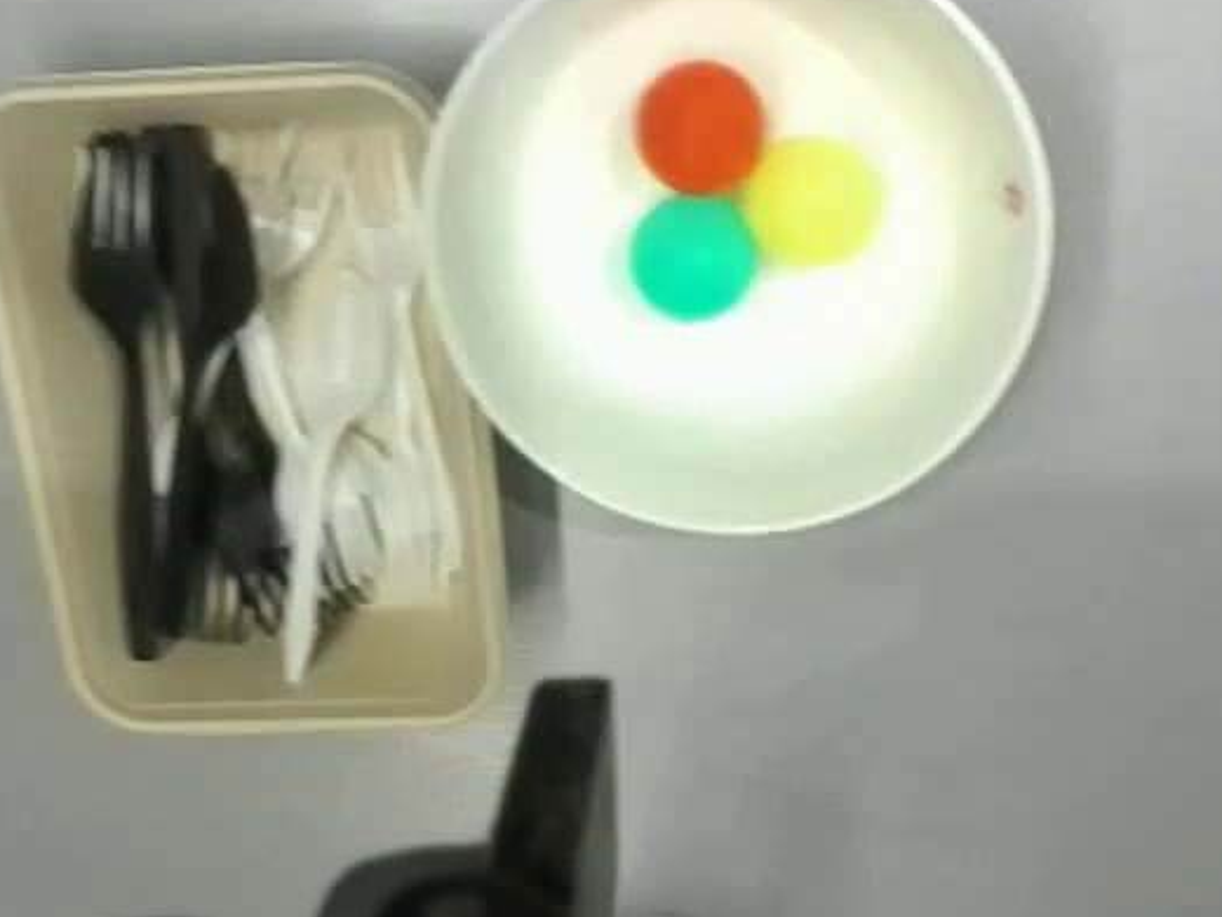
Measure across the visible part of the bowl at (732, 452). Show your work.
Physical size: about 18.0 cm
Opposite edges: (424, 226), (1053, 226)
Size in the image = 1053 - 424 = 629 px
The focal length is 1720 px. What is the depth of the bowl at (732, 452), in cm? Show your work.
Distance from the camera = focal length * physical size / size in the image = 1720 * 18.0 / 629 = 49.2 cm
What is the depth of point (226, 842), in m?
0.67
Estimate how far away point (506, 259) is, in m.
0.53
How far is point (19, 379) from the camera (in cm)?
54.6
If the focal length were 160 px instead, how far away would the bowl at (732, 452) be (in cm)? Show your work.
Distance from the camera = focal length * physical size / size in the image = 160 * 18.0 / 629 = 4.6 cm
